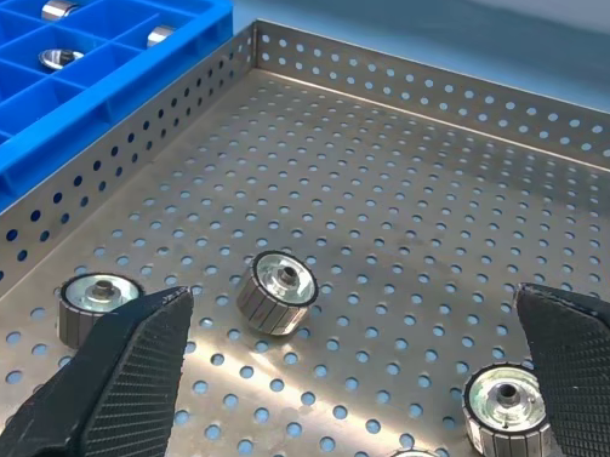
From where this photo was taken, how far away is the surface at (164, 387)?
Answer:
Approximately 82 mm.
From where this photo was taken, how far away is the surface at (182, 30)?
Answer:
Approximately 319 mm.
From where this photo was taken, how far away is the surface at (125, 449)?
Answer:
Approximately 66 mm.
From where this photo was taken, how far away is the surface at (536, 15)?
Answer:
Approximately 579 mm.
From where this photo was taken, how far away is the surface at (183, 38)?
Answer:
Approximately 313 mm.
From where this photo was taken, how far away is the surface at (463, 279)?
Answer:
Approximately 275 mm.
